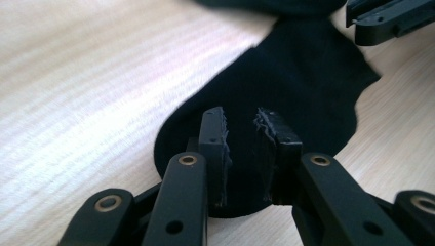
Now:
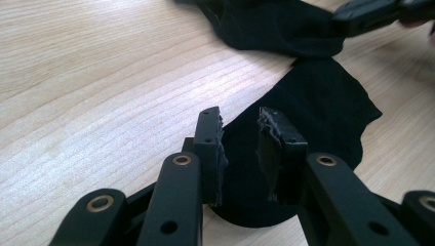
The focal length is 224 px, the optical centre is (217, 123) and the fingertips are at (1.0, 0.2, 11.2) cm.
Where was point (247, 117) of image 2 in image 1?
[229, 86]
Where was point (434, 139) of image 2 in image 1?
[434, 103]
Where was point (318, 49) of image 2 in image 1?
[306, 7]
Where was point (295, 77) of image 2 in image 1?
[279, 39]
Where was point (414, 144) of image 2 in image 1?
[415, 109]
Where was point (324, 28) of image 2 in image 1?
out of view
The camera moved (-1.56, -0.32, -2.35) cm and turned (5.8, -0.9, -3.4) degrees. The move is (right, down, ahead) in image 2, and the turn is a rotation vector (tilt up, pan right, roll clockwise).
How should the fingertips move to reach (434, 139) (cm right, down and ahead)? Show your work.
Match in image 1: (434, 103)
Lens distortion: small
With the camera's turn undone = (434, 103) rotated by (-5.8, 0.9, 3.4) degrees = (441, 139)
Shift in x = 441 − 434 = 7 px, too small to triangulate
Depth ≈ 20.7 cm
Right of the camera ≈ 20.3 cm
Down from the camera ≈ 1.6 cm
Offset = (right, down, depth) − fingertips = (20.3, 1.6, 20.7) − (1.0, 0.2, 11.2) = (19.3, 1.4, 9.5) cm
If I closed now, would that point be between the fingertips? no
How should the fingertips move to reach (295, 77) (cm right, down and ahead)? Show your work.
Match in image 1: (279, 39)
Lens distortion: small
With the camera's turn undone = (279, 39) rotated by (-5.8, 0.9, 3.4) degrees = (285, 67)
Shift in x = 285 − 295 = -10 px
Pixels from centre = 285 − 217 = 68 px
Depth = (focal length × move right − pixels from centre × move ahead) ÷ shift = (224 × (-1.56) − 68 × (-2.35)) ÷ (-10) = (-349.44 − (-159.8)) ÷ (-10) = -189.64 ÷ (-10) = 19.0 cm
Right of the camera = (x − centre x) × depth ÷ focal length = (295 − 217) × 19.0 ÷ 224 = 6.6 cm
Down from the camera = (y − centre y) × depth ÷ focal length = (77 − 123) × 19.0 ÷ 224 = -3.9 cm
Offset = (right, down, depth) − fingertips = (6.6, -3.9, 19.0) − (1.0, 0.2, 11.2) = (5.6, -4.1, 7.8) cm
If I closed now, would that point be between the fingertips? no
